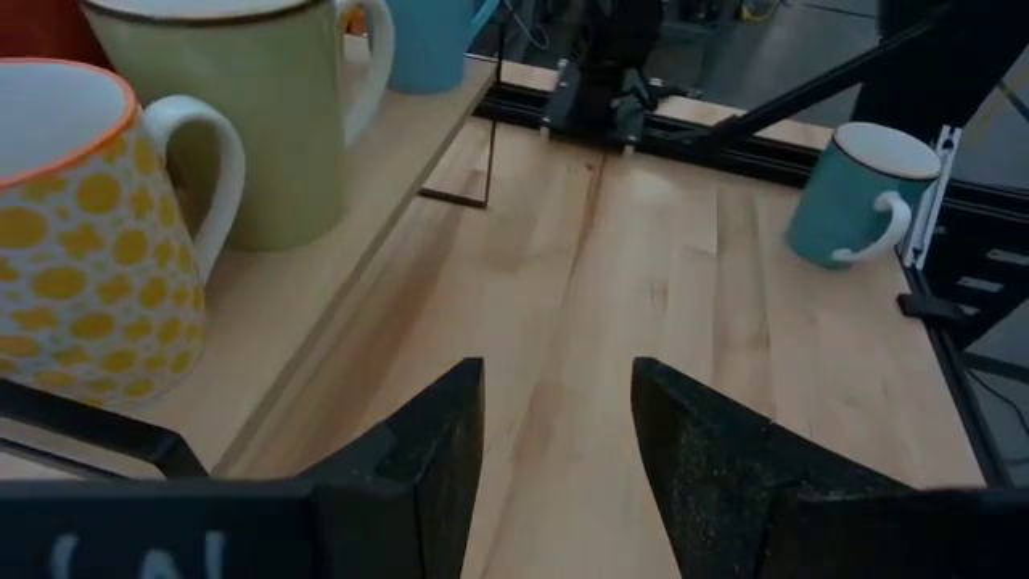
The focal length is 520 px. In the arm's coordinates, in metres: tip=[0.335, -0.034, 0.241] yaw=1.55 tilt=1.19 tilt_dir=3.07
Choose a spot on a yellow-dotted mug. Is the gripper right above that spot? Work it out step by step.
Yellow-dotted mug: pixel (81, 242)
Going straight down, the gripper lands: below the picture
Offset right in the picture: about -0.135 m
Offset up in the picture: about 0.050 m
Picture right, in the arm's axes = (cos(yaw), sin(yaw)) = (cos(1.55), sin(1.55)) = (0.021, 1.000)
Picture up, in the arm's axes = (-sin(yaw), cos(yaw)) = (-1.000, 0.021)
Move = offset right * picture right + offset up * picture up = -0.135 * (0.021, 1.000) + 0.050 * (-1.000, 0.021) = (-0.053, -0.134) m
New position = tip + move = (0.335, -0.034) + (-0.053, -0.134) = (0.282, -0.168) m
Length of the move = sqrt((-0.053)^2 + (-0.134)^2) = 0.144 m
Lined up (within 0.02 m)? 0.144 >= 0.02, so no
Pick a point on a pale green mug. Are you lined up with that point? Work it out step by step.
Pale green mug: pixel (241, 111)
Going straight down, the gripper lands: below the picture
Offset right in the picture: about -0.121 m
Offset up in the picture: about 0.132 m
Picture right, in the arm's axes = (cos(yaw), sin(yaw)) = (cos(1.55), sin(1.55)) = (0.021, 1.000)
Picture up, in the arm's axes = (-sin(yaw), cos(yaw)) = (-1.000, 0.021)
Move = offset right * picture right + offset up * picture up = -0.121 * (0.021, 1.000) + 0.132 * (-1.000, 0.021) = (-0.135, -0.118) m
New position = tip + move = (0.335, -0.034) + (-0.135, -0.118) = (0.200, -0.152) m
Length of the move = sqrt((-0.135)^2 + (-0.118)^2) = 0.179 m
Lined up (within 0.02 m)? 0.179 >= 0.02, so no
